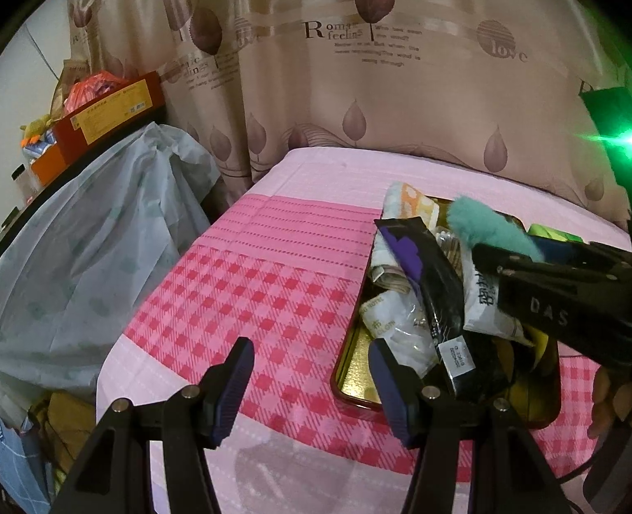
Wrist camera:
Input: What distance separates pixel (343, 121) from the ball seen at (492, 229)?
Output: roughly 17 in
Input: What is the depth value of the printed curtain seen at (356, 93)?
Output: roughly 16 in
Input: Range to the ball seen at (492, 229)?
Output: roughly 6 in
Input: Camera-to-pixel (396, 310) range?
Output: roughly 8 in
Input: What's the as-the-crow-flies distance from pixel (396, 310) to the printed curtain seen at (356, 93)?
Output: roughly 17 in
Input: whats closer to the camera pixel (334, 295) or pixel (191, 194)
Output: pixel (334, 295)
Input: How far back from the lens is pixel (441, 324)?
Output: roughly 6 in
